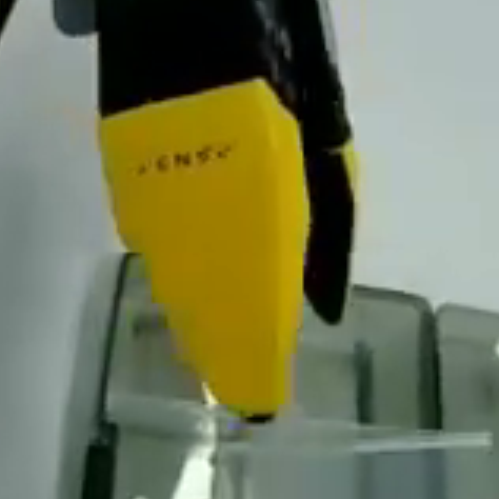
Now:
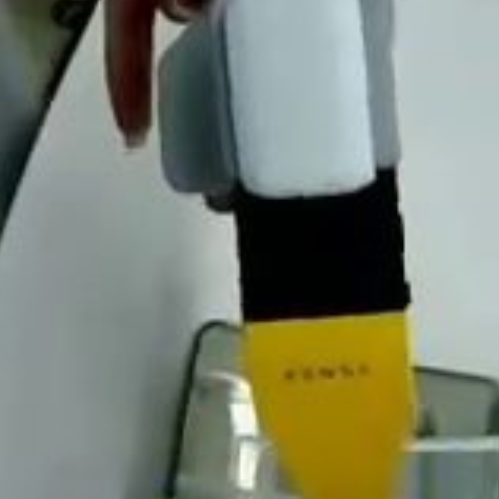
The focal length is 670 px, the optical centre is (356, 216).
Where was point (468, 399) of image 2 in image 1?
[400, 318]
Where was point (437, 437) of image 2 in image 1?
[370, 363]
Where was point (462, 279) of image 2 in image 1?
[390, 215]
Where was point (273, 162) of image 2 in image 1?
moved
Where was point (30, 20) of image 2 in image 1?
out of view
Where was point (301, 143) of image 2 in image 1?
moved
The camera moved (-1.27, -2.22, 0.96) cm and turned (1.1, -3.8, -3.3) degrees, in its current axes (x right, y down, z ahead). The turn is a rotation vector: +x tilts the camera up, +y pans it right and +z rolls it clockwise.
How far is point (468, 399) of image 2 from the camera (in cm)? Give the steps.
In image 1: (400, 318)
Lens distortion: too large to triangulate
Estimated depth ≈ 24.1 cm
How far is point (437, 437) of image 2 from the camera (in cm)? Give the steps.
In image 1: (370, 363)
Lens distortion: too large to triangulate
Estimated depth ≈ 25.4 cm
